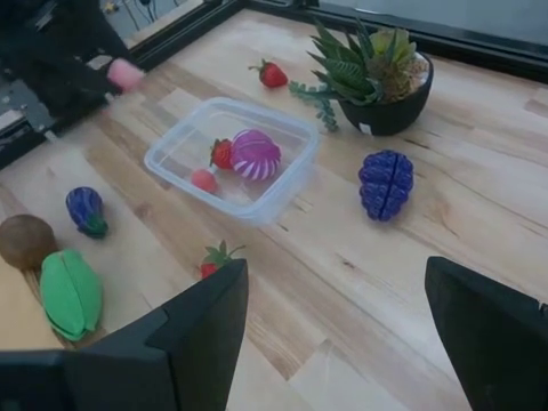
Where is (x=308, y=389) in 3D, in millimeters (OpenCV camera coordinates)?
(26, 134, 266)

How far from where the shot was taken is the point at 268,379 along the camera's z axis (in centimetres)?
28.0

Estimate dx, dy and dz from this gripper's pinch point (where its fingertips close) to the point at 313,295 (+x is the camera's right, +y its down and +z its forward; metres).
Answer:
(0.014, 0.056, 0.203)

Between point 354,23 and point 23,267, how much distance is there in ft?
1.73

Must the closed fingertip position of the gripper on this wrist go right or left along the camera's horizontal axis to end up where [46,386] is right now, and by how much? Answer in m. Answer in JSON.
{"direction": "left", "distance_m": 0.041}

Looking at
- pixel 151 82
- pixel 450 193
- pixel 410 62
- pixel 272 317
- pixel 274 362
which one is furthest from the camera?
pixel 151 82

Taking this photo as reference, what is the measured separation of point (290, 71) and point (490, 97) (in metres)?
0.27

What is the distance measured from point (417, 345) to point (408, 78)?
24.4cm

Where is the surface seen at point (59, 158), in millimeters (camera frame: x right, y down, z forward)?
(-310, -69, 564)

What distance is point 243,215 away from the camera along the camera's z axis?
1.053 feet

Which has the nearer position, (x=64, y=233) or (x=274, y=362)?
(x=274, y=362)

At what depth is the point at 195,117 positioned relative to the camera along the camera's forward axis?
0.44m

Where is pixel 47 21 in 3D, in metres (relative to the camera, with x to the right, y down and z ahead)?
(-0.181, -0.148, 0.312)

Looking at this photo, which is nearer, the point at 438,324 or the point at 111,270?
the point at 438,324

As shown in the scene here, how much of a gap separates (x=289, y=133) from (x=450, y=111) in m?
0.18

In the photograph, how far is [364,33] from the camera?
33.2 centimetres

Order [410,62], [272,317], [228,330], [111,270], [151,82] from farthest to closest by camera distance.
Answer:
[151,82] → [111,270] → [410,62] → [272,317] → [228,330]

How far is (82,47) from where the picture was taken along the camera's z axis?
0.33 metres

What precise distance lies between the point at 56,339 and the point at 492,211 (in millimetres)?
402

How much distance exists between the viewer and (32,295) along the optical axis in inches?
15.32

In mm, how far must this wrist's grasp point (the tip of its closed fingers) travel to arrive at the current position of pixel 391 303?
202

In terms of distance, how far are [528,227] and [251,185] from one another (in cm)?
26.7

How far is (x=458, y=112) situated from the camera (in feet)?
1.28

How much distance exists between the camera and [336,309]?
29.7 centimetres

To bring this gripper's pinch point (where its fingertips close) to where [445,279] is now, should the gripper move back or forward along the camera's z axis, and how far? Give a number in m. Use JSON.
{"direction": "back", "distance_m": 0.018}

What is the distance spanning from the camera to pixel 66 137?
59.7 cm

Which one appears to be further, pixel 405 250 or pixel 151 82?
pixel 151 82
